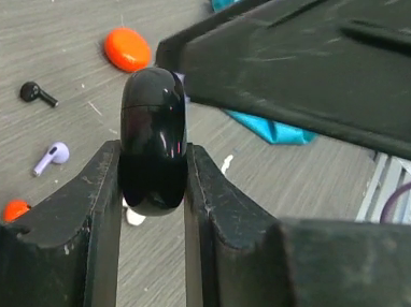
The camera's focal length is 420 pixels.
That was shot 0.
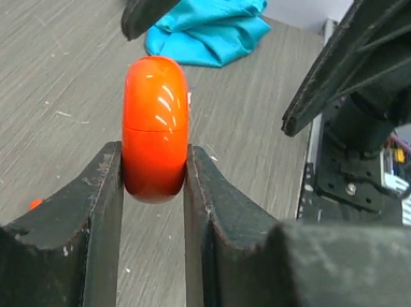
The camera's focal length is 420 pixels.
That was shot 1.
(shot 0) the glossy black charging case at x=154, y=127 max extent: 5 centimetres
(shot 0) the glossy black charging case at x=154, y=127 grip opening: 2 centimetres
